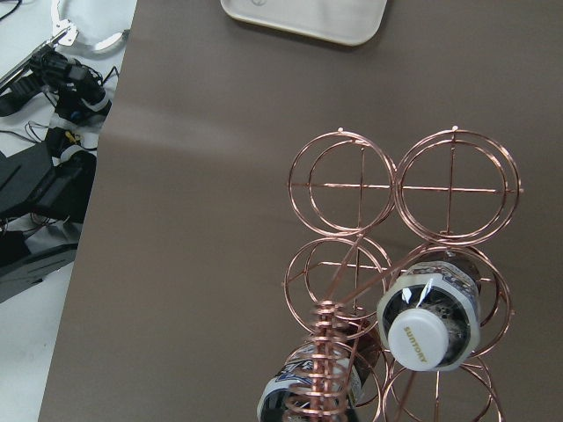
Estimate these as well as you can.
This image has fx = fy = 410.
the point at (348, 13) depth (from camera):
0.537 m
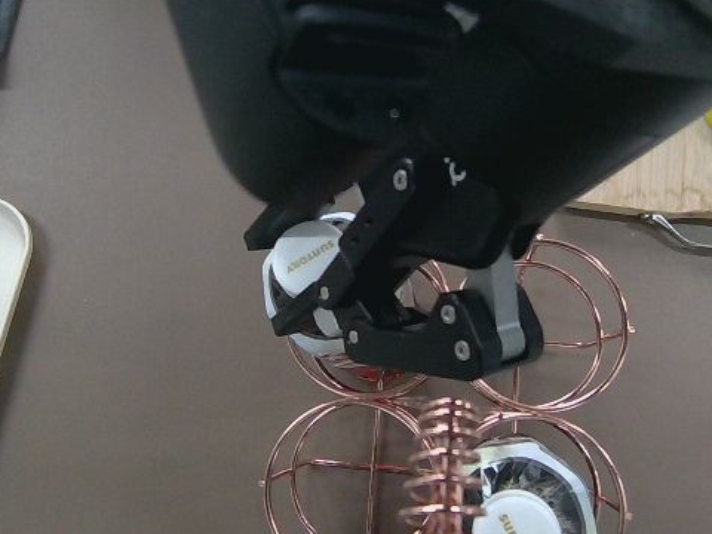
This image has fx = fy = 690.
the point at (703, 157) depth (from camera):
0.479 m
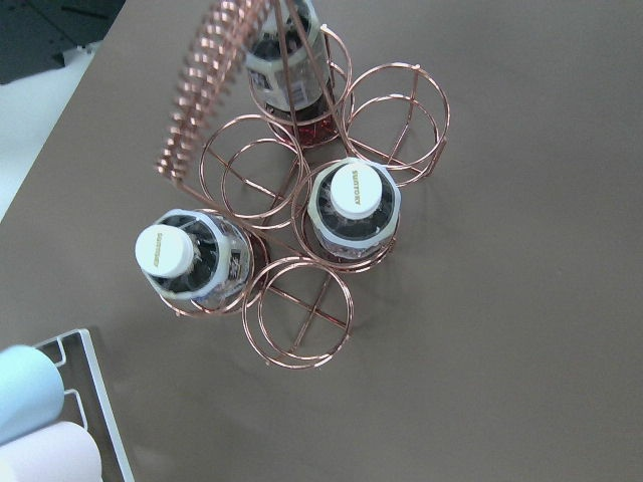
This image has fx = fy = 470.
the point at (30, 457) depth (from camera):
0.362 m
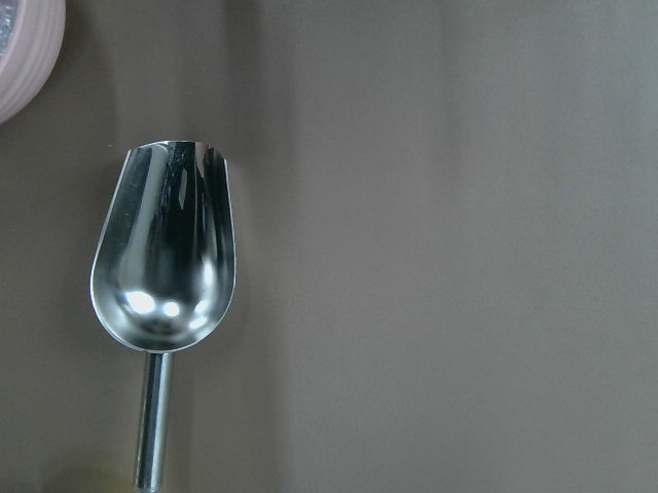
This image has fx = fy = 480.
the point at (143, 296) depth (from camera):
0.325 m
